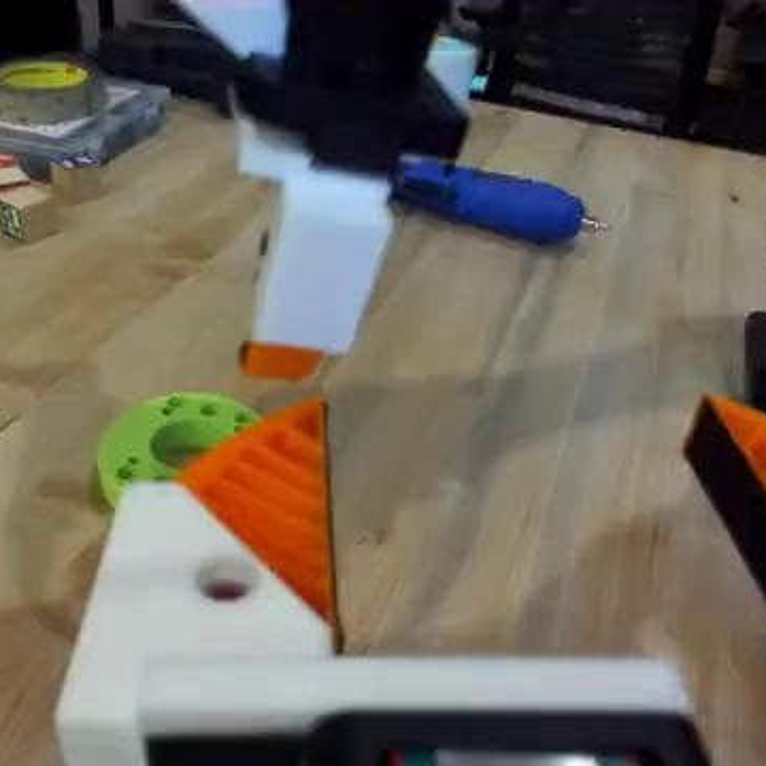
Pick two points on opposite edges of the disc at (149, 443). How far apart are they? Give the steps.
Actual size ≈ 8.3 cm
Endpoints: (96, 471), (237, 400)
Size in the image = sqrt((237 - 96)^2 + (471 - 400)^2) = 158 px
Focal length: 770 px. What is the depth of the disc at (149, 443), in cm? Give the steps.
Distance from the camera = focal length * actual size / size in the image = 770 * 8.3 / 158 = 40.4 cm
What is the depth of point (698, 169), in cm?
81.0
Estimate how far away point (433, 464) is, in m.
0.418
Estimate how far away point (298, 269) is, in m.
0.252
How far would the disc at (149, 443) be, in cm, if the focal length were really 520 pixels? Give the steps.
Distance from the camera = focal length * actual size / size in the image = 520 * 8.3 / 158 = 27.3 cm
